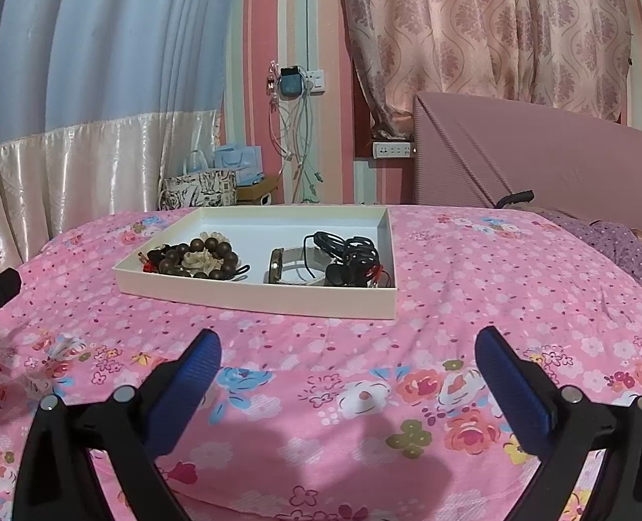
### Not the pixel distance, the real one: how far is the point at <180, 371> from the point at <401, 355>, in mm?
186 mm.

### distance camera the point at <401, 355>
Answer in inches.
9.1 in.

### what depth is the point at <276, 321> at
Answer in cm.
28.5 cm.

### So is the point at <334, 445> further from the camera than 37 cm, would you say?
No.

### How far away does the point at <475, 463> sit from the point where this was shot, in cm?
13.4 cm.

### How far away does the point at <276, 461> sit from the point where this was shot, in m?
0.153 m.

